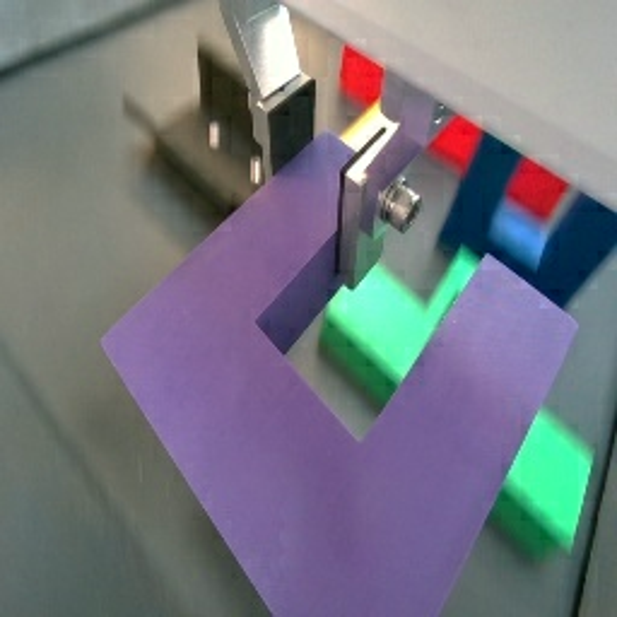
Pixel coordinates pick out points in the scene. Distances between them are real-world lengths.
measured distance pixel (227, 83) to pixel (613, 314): 355 mm.
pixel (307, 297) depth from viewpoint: 138 mm.
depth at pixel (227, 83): 327 mm.
